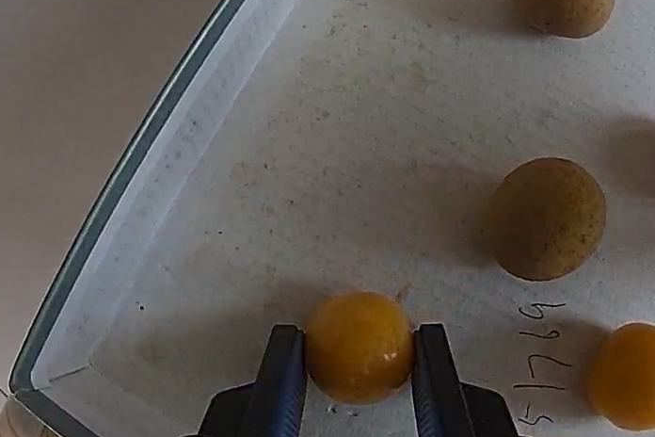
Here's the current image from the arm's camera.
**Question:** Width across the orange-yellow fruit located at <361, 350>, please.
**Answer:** About 2.2 cm

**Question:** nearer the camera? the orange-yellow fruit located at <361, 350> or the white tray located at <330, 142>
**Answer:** The orange-yellow fruit

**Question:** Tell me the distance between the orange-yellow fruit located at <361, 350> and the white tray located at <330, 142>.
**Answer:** About 5.3 cm

